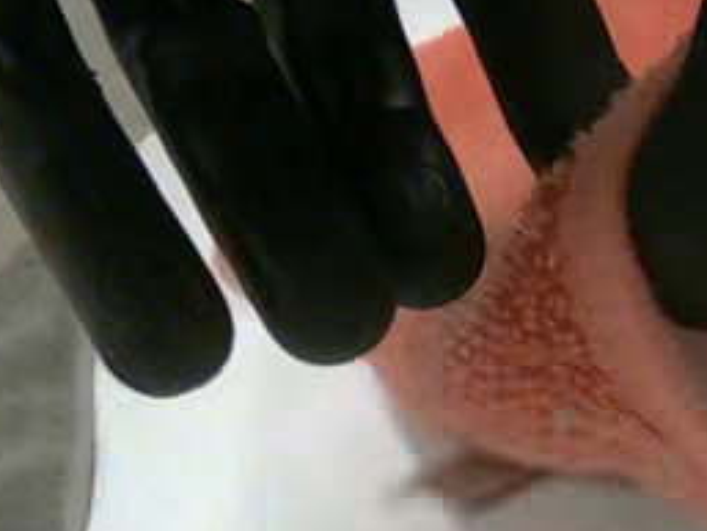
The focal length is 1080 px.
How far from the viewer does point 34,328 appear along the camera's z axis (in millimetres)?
507

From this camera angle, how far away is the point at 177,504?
0.373 meters

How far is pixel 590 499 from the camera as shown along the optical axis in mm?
252

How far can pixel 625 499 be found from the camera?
0.802 feet

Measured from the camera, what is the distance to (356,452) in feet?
1.074

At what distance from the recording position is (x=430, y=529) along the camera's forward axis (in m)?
0.281

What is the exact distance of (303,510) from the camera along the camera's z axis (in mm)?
323

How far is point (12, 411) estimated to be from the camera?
1.508 feet

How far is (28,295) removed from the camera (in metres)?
0.528
